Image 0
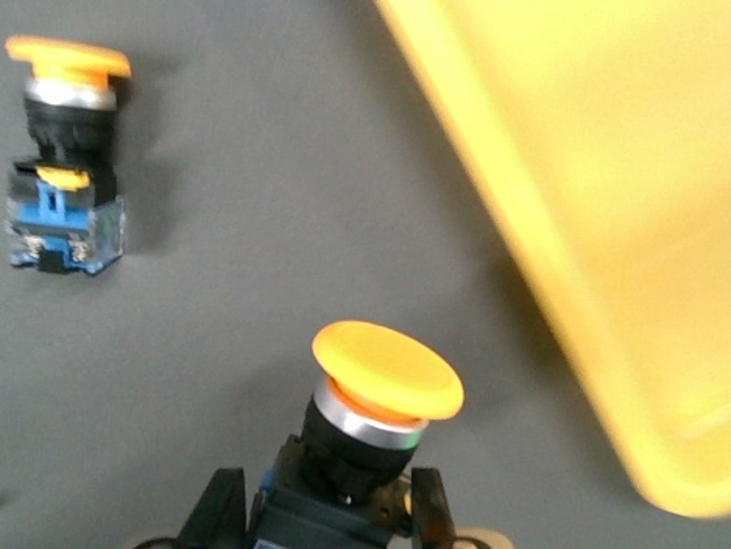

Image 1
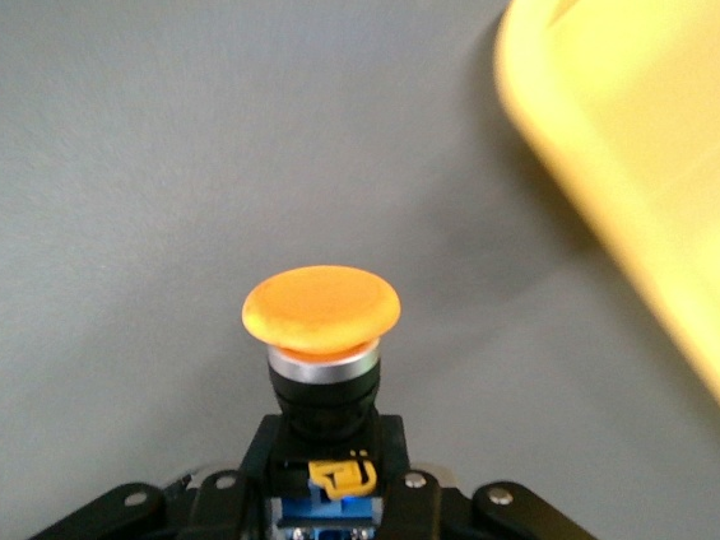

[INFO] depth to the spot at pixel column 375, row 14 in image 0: 23.3 cm
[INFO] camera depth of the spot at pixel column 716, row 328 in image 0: 27.6 cm
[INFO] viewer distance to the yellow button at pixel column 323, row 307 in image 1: 12.3 cm
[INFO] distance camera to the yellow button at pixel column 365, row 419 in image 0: 13.9 cm
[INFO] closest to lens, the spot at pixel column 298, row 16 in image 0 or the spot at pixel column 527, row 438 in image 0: the spot at pixel column 298, row 16 in image 0
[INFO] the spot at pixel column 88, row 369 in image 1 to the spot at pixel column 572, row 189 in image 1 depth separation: 6.1 cm
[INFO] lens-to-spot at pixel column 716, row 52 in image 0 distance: 24.7 cm
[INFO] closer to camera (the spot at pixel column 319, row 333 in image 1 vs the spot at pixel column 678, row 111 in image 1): the spot at pixel column 319, row 333 in image 1
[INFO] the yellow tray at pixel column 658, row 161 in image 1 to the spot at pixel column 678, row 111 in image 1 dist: 2.2 cm
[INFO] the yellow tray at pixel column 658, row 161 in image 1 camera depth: 22.4 cm
